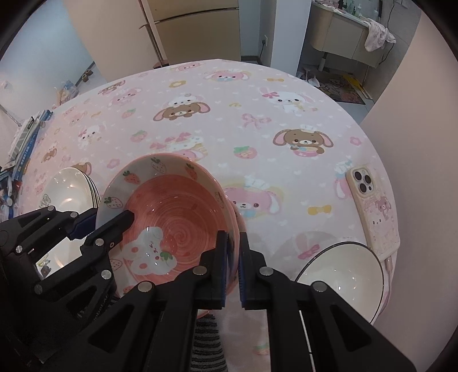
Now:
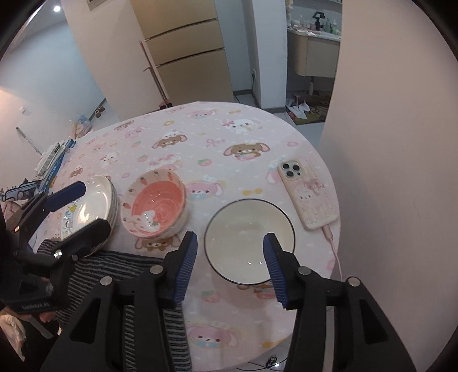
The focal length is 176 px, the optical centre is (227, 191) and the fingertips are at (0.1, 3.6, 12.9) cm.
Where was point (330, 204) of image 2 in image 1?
[394, 229]
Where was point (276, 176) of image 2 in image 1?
[345, 188]
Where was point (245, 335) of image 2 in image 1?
out of view
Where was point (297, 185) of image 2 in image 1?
[370, 205]
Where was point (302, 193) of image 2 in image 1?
[374, 216]
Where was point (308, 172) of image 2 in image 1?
[378, 186]
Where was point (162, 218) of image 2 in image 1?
[179, 247]
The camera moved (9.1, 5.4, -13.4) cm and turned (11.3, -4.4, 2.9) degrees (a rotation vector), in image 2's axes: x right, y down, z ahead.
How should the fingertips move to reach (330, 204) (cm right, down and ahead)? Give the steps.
In image 1: (394, 229)
Lens distortion: too large to triangulate
Depth ≈ 27.1 cm
Right of the camera ≈ 17.9 cm
Down from the camera ≈ 2.3 cm
From the fingertips = (right, down, depth) - fingertips = (17.9, 2.3, 27.1) - (0.1, 3.6, 12.9) = (17.8, -1.3, 14.2) cm
Between the fingers? no
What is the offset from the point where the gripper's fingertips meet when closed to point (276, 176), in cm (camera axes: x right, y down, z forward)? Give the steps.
In image 1: (345, 188)
Lens distortion: too large to triangulate
Depth ≈ 32.8 cm
Right of the camera ≈ 9.3 cm
Down from the camera ≈ -2.7 cm
From the fingertips = (right, down, depth) - fingertips = (9.3, -2.7, 32.8) - (0.1, 3.6, 12.9) = (9.2, -6.3, 19.9) cm
Between the fingers? no
